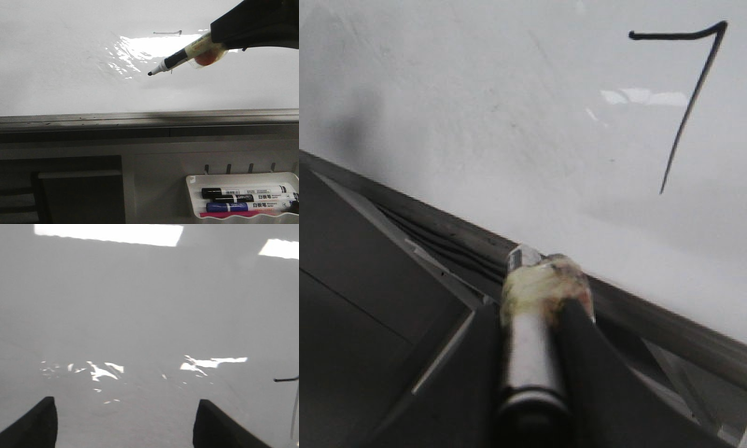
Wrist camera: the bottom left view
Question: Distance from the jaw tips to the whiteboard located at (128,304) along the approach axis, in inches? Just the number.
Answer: 5.3

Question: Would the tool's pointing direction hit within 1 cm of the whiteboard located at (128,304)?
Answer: no

